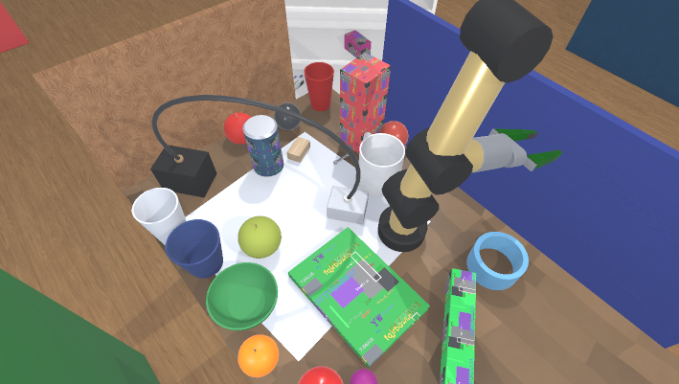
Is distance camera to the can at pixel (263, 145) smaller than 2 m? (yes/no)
yes
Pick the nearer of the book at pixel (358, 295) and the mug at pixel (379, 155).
book
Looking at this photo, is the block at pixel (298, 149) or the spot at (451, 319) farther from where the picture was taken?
block at pixel (298, 149)
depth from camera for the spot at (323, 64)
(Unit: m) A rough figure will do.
0.92
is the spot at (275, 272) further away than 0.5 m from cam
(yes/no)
yes
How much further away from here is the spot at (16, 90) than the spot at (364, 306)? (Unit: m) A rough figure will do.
1.44
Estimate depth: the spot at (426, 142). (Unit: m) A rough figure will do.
0.56
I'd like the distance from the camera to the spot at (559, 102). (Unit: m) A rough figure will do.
0.78
